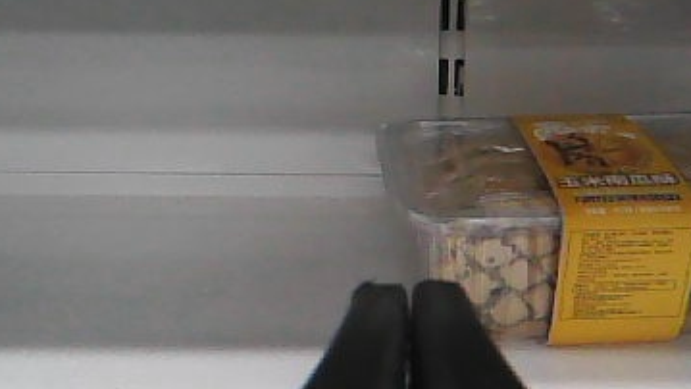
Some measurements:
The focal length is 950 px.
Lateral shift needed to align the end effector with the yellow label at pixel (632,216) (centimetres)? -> From here, 11.7 centimetres to the right.
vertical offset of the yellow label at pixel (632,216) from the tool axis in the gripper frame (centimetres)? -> Shift 15.0 centimetres down.
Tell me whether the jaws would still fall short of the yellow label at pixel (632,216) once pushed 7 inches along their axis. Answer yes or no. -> yes
